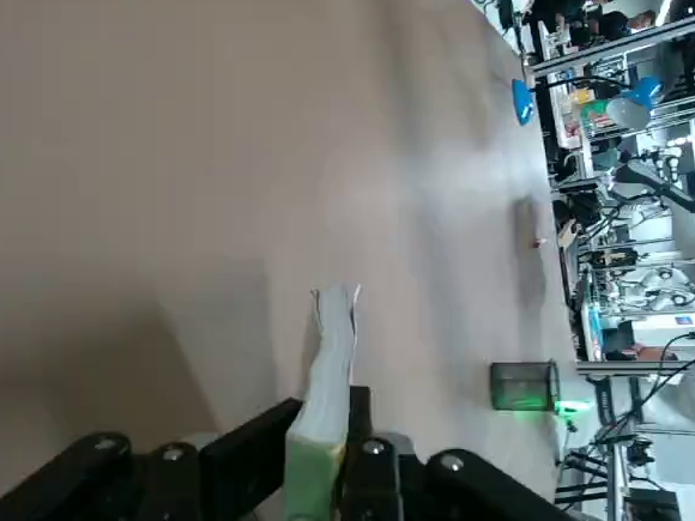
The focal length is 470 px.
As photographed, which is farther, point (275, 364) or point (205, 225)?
point (275, 364)

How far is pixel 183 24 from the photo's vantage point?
0.945 feet

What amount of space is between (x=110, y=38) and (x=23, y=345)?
0.16 metres

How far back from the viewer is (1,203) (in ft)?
0.63

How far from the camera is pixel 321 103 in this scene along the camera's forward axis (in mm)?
419

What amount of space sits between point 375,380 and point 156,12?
13.35 inches

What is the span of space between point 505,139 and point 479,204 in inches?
14.33

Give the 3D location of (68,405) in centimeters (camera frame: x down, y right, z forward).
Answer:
(6.4, -12.3, 20.4)

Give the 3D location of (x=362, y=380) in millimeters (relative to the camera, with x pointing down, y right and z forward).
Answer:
(108, 14, 421)

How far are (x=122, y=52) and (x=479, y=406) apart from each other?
25.75 inches

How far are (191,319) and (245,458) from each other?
0.568ft

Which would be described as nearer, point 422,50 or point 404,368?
point 404,368

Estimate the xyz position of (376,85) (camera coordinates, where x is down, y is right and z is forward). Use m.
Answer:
(-0.198, 0.033, 0.523)

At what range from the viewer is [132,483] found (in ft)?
0.32

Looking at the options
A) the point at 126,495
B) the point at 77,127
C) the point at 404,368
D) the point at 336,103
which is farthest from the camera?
the point at 404,368

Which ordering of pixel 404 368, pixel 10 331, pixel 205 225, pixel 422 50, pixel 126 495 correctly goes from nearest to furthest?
pixel 126 495 → pixel 10 331 → pixel 205 225 → pixel 404 368 → pixel 422 50

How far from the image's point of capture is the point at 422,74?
660 mm

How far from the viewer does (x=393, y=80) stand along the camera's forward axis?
1.858ft

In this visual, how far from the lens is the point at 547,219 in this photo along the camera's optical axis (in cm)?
158.2

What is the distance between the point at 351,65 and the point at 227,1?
0.18 meters

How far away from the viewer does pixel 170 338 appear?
253mm

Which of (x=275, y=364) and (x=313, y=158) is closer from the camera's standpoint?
(x=275, y=364)

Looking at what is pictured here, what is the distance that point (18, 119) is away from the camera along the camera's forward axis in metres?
0.20
